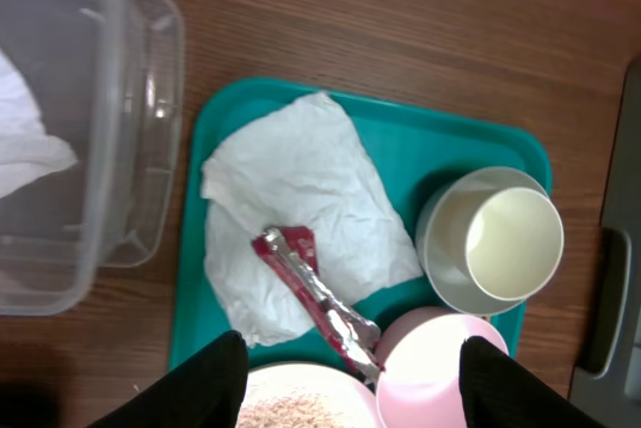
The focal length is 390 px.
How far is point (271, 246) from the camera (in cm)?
28.7
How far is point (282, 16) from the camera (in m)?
0.28
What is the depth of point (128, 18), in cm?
24.7
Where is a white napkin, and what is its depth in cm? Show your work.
Location: (289, 171)
Opposite edges: (205, 264), (379, 177)
Apparent size = √((379 − 205)² + (264 − 177)²) = 195 px
True size ≈ 15.0 cm
Depth = focal length × true size / apparent size = 390 × 15.0 / 195 = 30.0 cm
